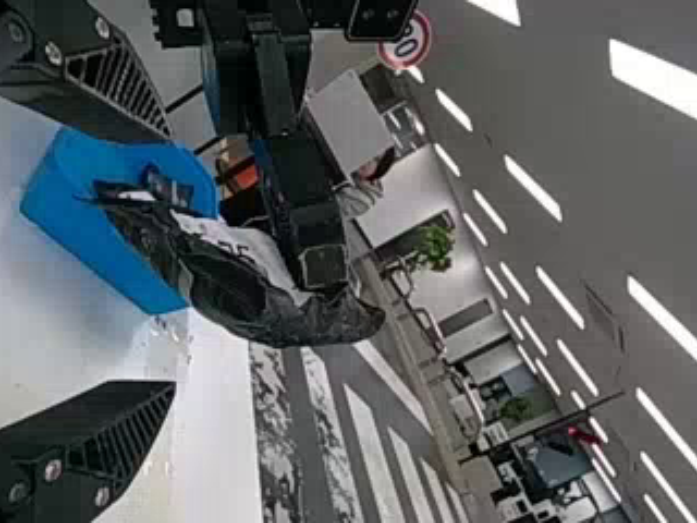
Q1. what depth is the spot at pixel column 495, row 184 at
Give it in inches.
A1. 264.9

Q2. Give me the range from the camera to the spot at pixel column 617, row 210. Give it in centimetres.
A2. 405.0

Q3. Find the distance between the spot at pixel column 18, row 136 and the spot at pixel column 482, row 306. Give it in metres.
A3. 8.861

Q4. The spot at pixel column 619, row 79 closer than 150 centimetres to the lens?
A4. nope

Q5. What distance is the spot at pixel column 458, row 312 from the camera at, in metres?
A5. 8.804

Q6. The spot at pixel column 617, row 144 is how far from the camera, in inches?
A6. 140.1

